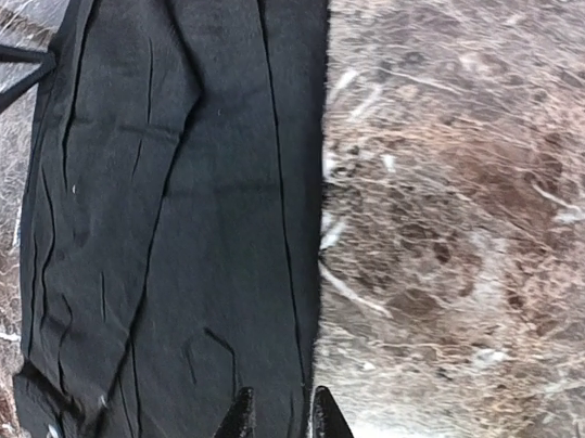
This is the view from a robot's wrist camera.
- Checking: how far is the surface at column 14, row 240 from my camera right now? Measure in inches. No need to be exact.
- 11 in
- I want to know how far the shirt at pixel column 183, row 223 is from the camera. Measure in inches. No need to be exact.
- 8 in
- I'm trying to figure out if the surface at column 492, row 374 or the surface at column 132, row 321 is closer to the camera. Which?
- The surface at column 492, row 374
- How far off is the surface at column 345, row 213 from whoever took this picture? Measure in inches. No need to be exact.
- 7 in
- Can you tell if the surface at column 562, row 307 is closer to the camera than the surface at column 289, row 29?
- Yes
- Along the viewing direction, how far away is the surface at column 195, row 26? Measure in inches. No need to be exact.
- 8 in
